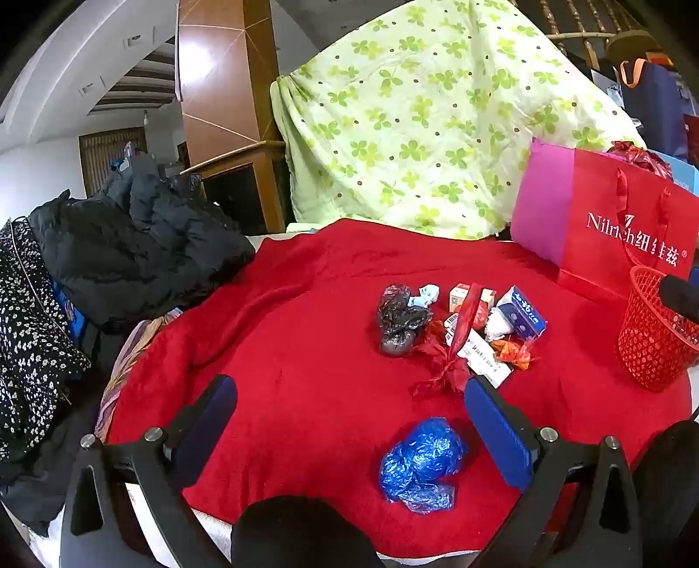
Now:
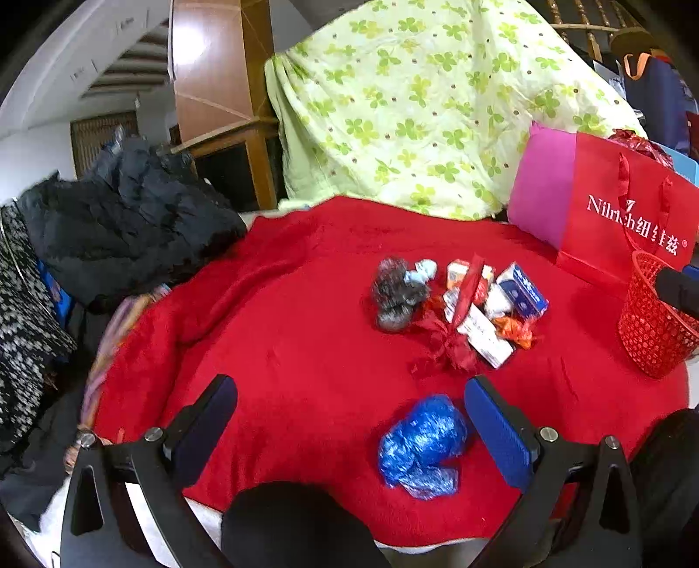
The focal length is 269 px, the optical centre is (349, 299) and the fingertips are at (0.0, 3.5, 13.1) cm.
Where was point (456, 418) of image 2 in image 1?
[452, 439]
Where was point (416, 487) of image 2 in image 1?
[414, 503]
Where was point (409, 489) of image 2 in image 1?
[408, 504]
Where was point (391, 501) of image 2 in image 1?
[391, 515]
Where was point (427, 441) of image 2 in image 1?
[425, 460]
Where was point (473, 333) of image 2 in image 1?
[472, 356]
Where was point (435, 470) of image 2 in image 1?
[432, 486]
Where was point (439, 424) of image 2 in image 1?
[436, 444]
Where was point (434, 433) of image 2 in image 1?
[431, 453]
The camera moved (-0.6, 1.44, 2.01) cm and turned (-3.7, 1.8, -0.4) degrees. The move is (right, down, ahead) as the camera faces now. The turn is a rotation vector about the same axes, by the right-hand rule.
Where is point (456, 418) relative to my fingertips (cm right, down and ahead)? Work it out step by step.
In image 1: (452, 439)
Lens distortion: too large to triangulate
Depth by eye ≈ 22.1 cm
Right of the camera ≈ 10.1 cm
Down from the camera ≈ 11.2 cm
From the fingertips = (right, down, depth) − fingertips = (10.1, 11.2, 22.1) − (0.0, 3.5, 13.1) = (10.1, 7.7, 9.0) cm
Between the fingers? no
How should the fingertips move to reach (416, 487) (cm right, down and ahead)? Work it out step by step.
In image 1: (414, 503)
Lens distortion: too large to triangulate
Depth by eye ≈ 20.6 cm
Right of the camera ≈ 6.4 cm
Down from the camera ≈ 18.1 cm
From the fingertips = (right, down, depth) − fingertips = (6.4, 18.1, 20.6) − (0.0, 3.5, 13.1) = (6.4, 14.6, 7.5) cm
Between the fingers? no
